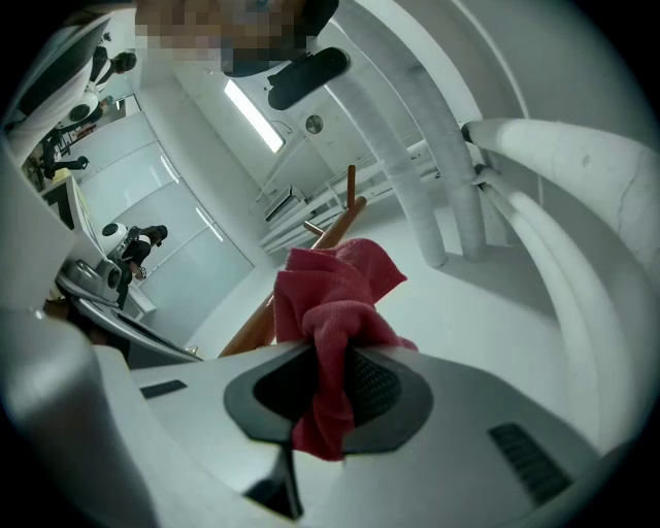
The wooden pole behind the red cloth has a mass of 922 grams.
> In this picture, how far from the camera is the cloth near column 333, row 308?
96 millimeters
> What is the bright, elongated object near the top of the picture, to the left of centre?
It appears to be a lit ceiling light.
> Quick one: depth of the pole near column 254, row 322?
145 millimeters
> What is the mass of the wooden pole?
The wooden pole has a mass of 922 grams.
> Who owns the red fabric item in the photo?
The photo does not show who owns the red fabric item, so I cannot tell.
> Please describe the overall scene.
This is a tilted, wide-angle view of a bright indoor room with pale walls, seen from just behind a gripper holding a red cloth. A brown wooden pole stands beyond the cloth, and thick white tubes curve along the right side. Dark figures and equipment can be seen on the left, and part of the top of the picture is pixelated.
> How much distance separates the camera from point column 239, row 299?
2104 millimeters
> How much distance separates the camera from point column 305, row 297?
111 millimeters
